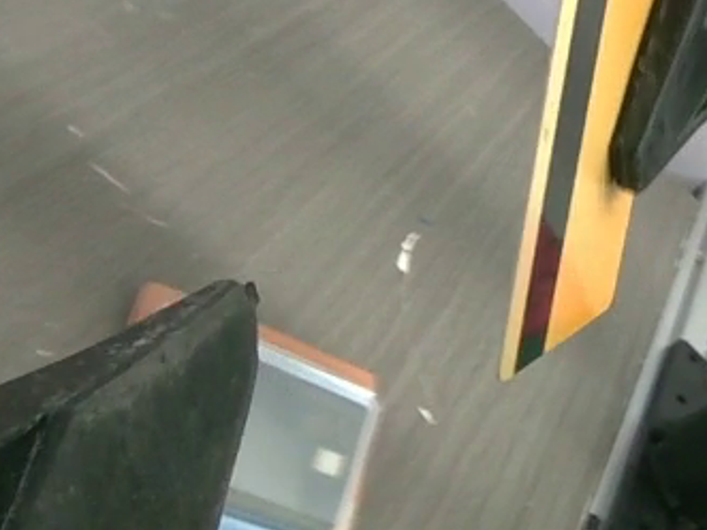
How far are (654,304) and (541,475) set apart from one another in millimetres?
184

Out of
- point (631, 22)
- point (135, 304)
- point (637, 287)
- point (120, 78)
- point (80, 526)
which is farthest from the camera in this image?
point (637, 287)

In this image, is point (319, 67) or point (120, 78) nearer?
point (120, 78)

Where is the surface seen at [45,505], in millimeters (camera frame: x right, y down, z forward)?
(-28, 22, 95)

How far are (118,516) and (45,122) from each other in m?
0.318

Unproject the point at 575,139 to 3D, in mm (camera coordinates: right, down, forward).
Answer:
(39, -22, 160)

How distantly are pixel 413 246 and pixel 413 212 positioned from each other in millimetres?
23

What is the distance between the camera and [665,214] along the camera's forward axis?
64.5cm

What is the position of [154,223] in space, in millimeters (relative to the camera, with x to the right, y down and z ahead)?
(-79, -18, 403)

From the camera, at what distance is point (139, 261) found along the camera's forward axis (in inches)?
15.38

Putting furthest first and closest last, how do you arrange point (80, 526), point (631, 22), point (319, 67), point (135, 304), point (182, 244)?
point (319, 67)
point (182, 244)
point (135, 304)
point (631, 22)
point (80, 526)

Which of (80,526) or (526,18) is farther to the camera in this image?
(526,18)

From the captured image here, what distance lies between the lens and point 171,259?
399 mm

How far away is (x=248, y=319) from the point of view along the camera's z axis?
0.501ft

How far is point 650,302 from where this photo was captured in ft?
1.891

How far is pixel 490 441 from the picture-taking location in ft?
1.443

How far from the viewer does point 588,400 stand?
49.2 cm

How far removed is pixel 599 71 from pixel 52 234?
0.268 metres

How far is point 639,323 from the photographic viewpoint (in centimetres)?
55.8

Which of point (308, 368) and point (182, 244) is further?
point (182, 244)

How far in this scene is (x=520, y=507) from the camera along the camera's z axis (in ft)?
1.407

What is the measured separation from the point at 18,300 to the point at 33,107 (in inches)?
3.49

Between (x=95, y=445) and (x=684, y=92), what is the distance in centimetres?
12.8
